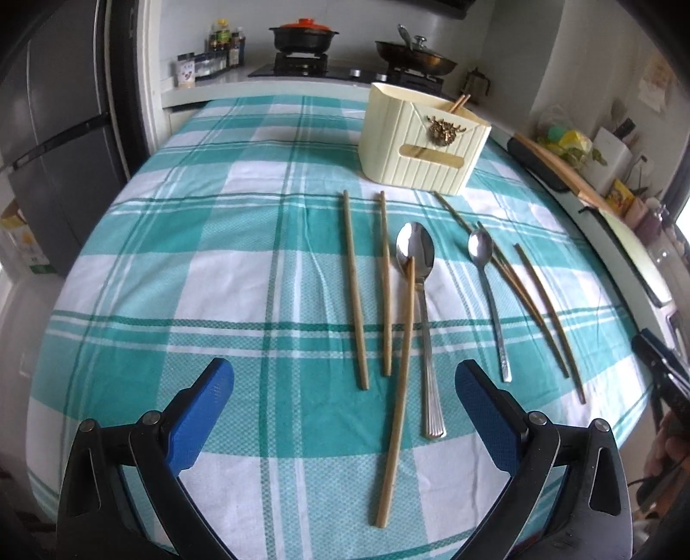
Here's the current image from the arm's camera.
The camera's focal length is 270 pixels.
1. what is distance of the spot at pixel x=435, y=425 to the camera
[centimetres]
16.3
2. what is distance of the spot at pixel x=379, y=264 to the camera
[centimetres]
25.4
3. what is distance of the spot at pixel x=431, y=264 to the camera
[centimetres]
25.3
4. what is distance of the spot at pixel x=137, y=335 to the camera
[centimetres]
16.7
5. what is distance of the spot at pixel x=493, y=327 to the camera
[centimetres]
22.7
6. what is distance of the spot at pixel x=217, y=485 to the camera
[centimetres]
11.7
